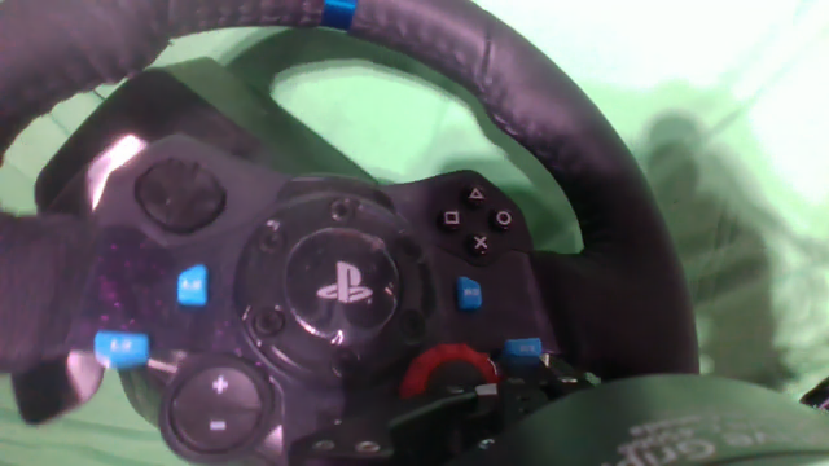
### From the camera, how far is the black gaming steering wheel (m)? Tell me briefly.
From where the picture was taken, the black gaming steering wheel is about 0.227m away.

